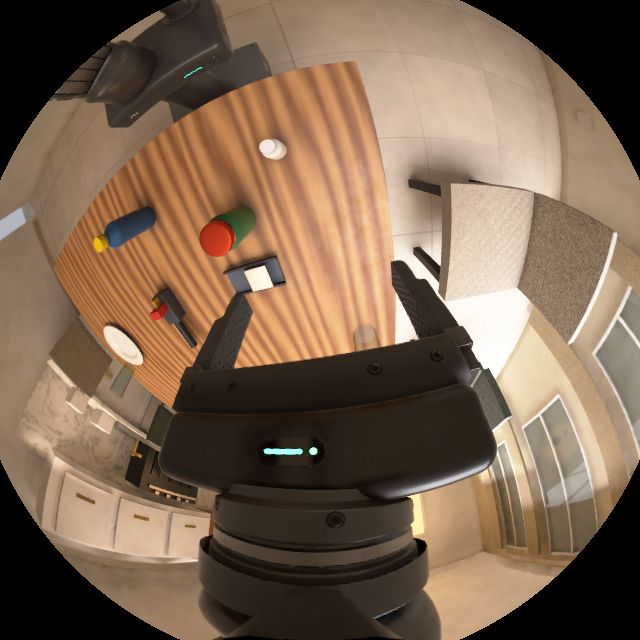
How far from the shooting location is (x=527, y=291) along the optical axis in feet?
2.34

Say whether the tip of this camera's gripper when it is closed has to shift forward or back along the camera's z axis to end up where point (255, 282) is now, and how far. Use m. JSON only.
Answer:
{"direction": "forward", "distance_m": 0.321}

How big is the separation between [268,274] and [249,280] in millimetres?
50

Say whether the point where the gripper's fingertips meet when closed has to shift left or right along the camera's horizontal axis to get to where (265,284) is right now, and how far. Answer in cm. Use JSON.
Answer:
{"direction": "left", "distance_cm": 12.5}

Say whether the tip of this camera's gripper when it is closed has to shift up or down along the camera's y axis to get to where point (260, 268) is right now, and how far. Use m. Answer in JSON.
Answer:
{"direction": "up", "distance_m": 0.092}

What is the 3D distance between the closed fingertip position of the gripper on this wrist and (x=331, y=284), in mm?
373

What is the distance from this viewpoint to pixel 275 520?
1.10 inches

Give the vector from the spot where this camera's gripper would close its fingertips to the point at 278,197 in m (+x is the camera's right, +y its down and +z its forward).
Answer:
(-0.083, -0.230, 0.227)

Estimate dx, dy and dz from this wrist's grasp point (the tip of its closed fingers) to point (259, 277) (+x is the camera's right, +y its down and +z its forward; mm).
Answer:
(-137, -74, 313)

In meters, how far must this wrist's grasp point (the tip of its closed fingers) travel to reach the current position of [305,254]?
0.34

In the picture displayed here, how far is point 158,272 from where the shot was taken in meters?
0.48

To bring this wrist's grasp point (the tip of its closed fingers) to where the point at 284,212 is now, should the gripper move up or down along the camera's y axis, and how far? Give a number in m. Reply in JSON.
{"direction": "up", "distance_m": 0.203}

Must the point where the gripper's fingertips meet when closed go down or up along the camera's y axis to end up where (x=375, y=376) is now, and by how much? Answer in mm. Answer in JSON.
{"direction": "down", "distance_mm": 41}

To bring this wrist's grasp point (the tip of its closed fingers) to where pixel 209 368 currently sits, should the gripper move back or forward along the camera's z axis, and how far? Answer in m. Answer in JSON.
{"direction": "back", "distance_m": 0.053}

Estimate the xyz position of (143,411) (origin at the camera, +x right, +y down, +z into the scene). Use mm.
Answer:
(-2126, 1102, 1732)

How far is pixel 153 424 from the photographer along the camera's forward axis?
60.54 inches

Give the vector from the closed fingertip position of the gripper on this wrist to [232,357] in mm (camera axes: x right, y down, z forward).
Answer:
(-53, 48, -29)

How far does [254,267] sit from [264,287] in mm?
55

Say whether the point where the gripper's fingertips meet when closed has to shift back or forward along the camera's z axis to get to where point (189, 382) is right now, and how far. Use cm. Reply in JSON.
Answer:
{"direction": "back", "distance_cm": 7.8}

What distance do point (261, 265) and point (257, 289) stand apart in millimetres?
64
